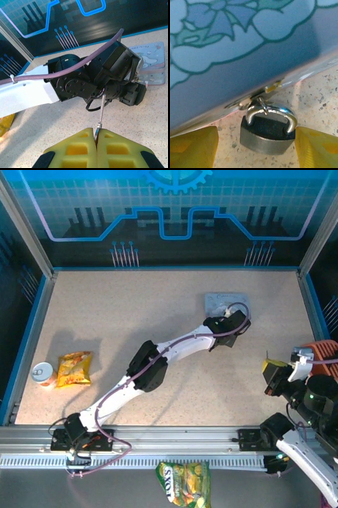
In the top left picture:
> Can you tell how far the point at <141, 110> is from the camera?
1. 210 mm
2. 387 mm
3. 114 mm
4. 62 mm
2.
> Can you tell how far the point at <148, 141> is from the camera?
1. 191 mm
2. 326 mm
2.
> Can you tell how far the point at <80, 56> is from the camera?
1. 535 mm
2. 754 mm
2.
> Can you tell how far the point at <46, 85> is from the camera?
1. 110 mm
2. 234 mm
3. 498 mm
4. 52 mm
2.
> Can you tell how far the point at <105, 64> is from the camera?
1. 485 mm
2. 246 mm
2.
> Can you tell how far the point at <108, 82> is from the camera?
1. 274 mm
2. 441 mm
1.
